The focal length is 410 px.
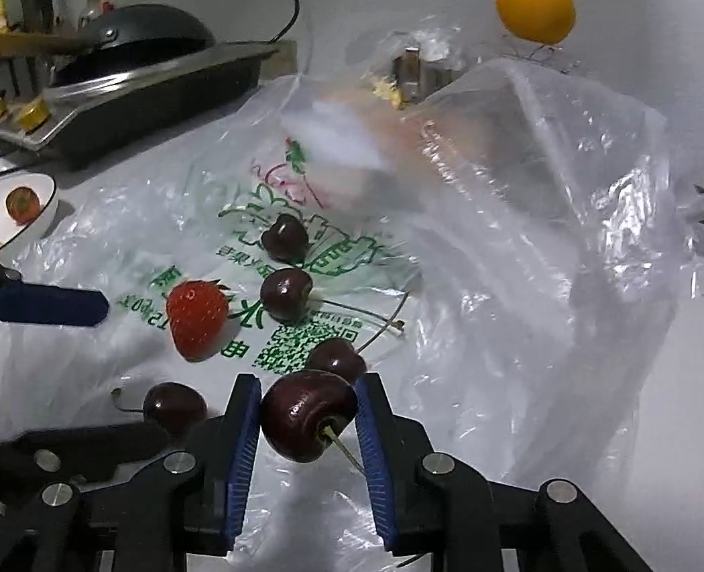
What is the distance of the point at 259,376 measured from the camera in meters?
0.194

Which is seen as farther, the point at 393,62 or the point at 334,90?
the point at 393,62

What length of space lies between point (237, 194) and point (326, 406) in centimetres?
19.6

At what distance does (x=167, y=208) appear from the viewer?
0.264 m

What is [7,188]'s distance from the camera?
0.999ft

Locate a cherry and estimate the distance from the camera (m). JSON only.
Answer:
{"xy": [306, 422], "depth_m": 0.109}

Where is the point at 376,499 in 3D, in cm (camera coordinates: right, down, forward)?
(0.6, 4.6, 8.1)

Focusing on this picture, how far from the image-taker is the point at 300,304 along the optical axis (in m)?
0.214

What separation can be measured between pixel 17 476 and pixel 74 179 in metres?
0.403

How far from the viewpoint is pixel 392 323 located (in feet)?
0.696

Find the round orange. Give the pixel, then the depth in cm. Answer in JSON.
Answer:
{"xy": [536, 6], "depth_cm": 33.7}

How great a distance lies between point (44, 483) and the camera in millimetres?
81

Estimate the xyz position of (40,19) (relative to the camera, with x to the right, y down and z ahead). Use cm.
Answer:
(-88.1, -78.5, 75.2)

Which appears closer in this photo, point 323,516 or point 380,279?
point 323,516

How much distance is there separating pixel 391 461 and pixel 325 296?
0.157 m

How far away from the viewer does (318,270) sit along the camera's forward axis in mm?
242

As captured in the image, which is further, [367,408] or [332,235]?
[332,235]

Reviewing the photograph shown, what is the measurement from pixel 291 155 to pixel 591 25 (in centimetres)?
51.0

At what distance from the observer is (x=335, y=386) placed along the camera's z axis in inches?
4.56
